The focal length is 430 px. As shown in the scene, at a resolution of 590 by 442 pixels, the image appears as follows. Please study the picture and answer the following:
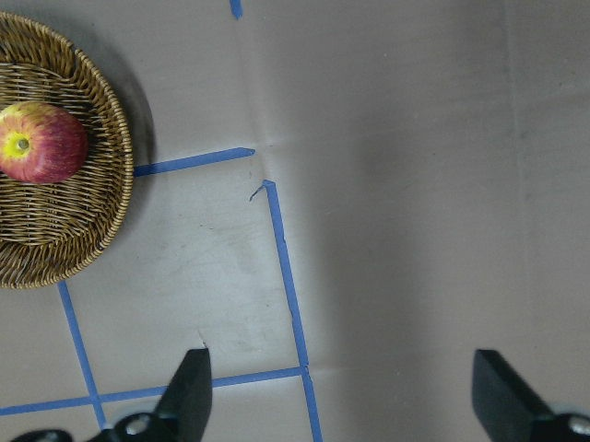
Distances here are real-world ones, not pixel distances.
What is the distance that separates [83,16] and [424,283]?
0.413 m

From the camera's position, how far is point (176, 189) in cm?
42.5

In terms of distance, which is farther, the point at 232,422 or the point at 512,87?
the point at 232,422

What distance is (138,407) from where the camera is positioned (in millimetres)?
479

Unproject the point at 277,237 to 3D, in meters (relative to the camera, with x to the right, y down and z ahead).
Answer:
(-0.026, 0.016, 0.432)

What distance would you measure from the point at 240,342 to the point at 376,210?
200mm

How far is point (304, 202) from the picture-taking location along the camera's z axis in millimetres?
423

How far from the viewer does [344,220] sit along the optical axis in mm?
425

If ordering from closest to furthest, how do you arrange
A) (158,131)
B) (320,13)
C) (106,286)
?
(320,13), (158,131), (106,286)

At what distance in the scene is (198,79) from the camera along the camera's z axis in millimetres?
401

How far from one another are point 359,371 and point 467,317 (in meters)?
0.127

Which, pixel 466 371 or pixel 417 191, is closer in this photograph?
pixel 417 191

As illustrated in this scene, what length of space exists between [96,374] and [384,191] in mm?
370

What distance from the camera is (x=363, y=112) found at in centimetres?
40.2

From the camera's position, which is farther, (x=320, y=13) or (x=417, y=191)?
(x=417, y=191)

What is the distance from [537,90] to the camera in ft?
1.282

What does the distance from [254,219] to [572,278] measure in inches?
12.71

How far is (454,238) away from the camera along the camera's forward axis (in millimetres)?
425

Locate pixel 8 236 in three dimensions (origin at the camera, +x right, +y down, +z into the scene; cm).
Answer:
(-29.8, 1.5, 43.4)

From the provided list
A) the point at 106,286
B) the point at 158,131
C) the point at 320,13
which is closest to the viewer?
the point at 320,13

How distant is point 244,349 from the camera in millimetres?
459

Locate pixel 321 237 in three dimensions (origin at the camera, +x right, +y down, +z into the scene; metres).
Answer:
(0.018, 0.016, 0.430)

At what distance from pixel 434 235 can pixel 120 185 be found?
0.306 m
